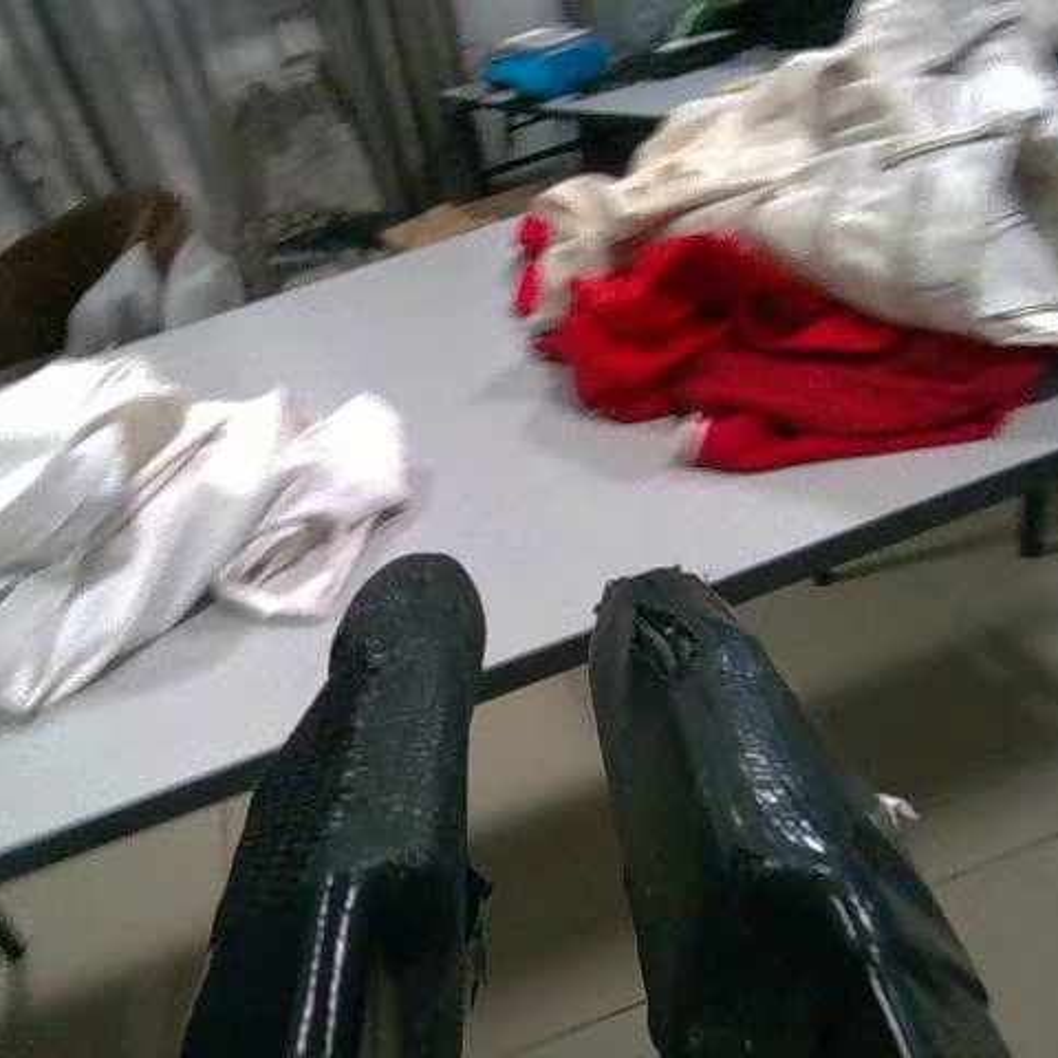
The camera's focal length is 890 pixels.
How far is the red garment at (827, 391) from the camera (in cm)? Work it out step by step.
Actual size ~ 22.0 cm
Edge pixels: (570, 299), (966, 442)
Apparent size = sqrt((966 - 570)**2 + (442 - 299)**2) = 421 px
Depth = focal length * actual size / apparent size = 890 * 22.0 / 421 = 46.5 cm
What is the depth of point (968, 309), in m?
0.369
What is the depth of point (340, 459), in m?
0.425
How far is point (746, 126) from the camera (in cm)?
53.4
